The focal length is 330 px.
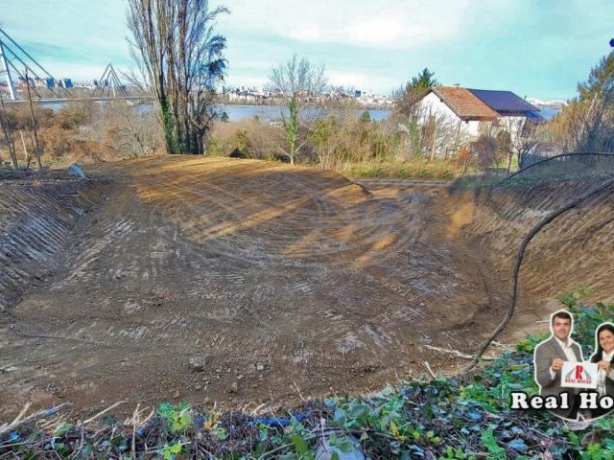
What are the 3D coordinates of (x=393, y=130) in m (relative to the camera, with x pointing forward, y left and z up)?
(17.07, -4.35, 5.04)

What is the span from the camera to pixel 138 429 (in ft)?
4.62

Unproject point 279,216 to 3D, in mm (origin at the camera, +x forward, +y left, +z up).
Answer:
(8518, 730, 361)

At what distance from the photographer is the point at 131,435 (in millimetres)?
1400

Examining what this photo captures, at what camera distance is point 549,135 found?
14377 mm

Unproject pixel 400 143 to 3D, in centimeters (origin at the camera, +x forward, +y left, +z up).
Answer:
(1714, -470, 442)

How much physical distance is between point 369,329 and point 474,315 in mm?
1649

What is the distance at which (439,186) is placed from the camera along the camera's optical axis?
1325 cm

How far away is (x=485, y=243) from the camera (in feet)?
24.8

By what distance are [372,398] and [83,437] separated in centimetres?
154

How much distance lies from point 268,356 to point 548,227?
230 inches

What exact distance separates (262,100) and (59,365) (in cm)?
2247

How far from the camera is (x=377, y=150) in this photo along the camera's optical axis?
676 inches

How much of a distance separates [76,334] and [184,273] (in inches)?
72.4

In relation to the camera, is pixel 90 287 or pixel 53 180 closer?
pixel 90 287

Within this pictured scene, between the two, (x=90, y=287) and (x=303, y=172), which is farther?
(x=303, y=172)

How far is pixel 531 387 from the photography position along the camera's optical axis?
1.73 metres

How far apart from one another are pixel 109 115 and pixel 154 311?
19791 mm

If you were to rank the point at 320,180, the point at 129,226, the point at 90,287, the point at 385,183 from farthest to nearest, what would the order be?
the point at 385,183, the point at 320,180, the point at 129,226, the point at 90,287

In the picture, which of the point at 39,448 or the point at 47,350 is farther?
the point at 47,350

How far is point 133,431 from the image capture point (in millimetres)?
1346

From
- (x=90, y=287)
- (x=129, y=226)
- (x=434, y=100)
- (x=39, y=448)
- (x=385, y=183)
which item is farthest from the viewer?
(x=434, y=100)

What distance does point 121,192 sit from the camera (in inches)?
356
